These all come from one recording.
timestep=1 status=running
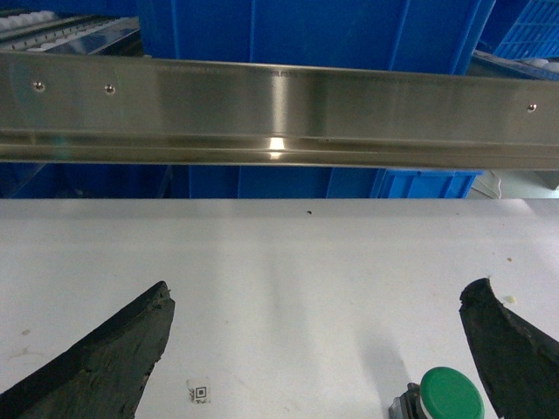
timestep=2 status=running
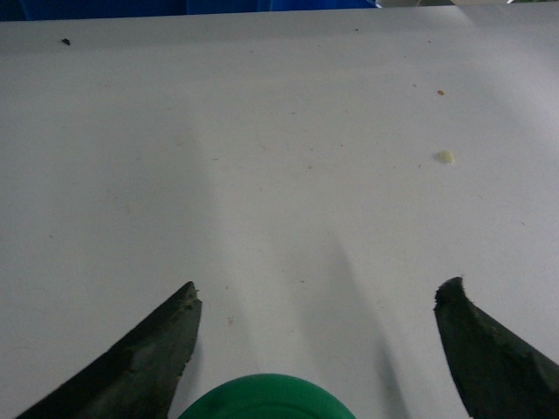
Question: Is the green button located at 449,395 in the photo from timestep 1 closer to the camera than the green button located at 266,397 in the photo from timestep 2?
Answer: no

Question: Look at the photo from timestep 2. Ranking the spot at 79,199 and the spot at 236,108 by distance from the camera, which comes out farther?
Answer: the spot at 236,108

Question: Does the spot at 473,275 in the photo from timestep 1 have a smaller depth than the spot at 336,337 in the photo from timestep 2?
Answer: no

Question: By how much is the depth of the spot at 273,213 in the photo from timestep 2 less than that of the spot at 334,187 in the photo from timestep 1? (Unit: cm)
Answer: 59.6 centimetres

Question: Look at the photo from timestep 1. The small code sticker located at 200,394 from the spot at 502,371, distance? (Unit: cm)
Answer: about 24.0 centimetres

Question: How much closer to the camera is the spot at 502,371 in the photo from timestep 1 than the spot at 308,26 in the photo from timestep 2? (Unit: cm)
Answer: 17.0 centimetres

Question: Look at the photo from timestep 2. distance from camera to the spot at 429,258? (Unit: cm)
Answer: about 16.1 centimetres

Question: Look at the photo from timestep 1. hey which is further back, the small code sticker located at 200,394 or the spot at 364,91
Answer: the spot at 364,91

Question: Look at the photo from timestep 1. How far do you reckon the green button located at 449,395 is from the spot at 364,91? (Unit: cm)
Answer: about 24.8 centimetres

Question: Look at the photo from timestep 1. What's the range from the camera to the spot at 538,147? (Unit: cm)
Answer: about 38.7 centimetres

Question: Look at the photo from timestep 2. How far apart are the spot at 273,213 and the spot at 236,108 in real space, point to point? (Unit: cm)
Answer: about 7.2 centimetres

